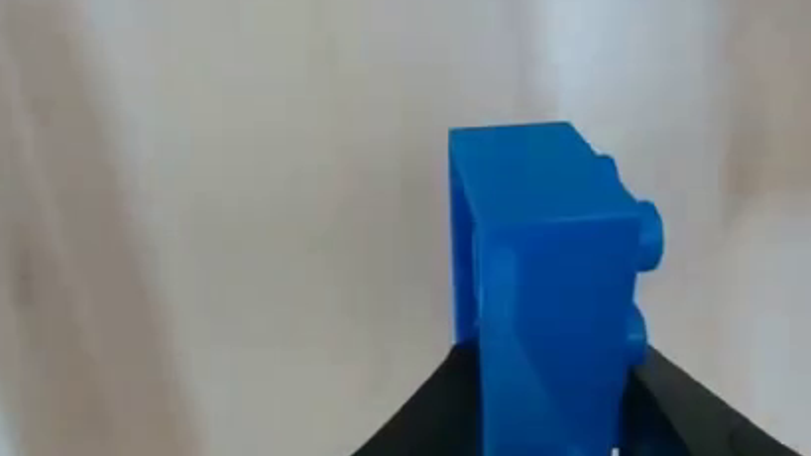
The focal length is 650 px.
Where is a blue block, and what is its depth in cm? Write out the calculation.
Position in the image: (538, 302)
Opposite edges: (478, 348), (645, 343)
Size in the image = √((645 − 478)² + (348 − 343)²) = 167 px
Actual size ≈ 2.2 cm
Depth = focal length × actual size / size in the image = 650 × 2.2 / 167 = 8.6 cm
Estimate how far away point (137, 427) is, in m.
0.152
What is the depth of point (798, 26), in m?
0.150
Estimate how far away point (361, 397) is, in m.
0.158
